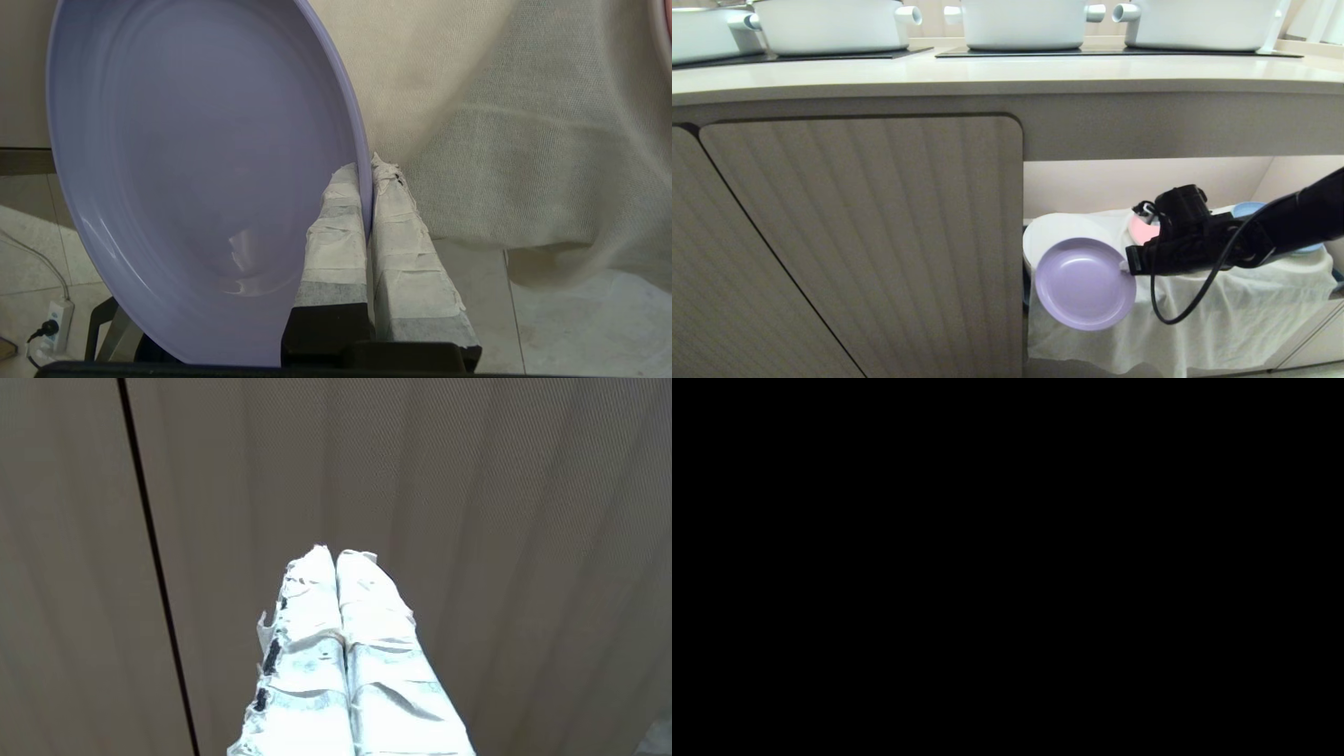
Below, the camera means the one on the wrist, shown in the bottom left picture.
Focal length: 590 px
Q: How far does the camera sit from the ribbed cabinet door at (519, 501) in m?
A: 0.374 m
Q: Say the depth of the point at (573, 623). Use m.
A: 0.447 m
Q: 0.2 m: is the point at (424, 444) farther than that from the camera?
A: Yes
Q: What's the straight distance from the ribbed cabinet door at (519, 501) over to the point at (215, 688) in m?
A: 0.260 m
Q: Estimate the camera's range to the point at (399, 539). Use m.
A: 0.382 m
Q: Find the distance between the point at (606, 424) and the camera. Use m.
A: 0.347 m
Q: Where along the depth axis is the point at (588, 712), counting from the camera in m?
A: 0.522 m
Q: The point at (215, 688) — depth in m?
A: 0.454 m
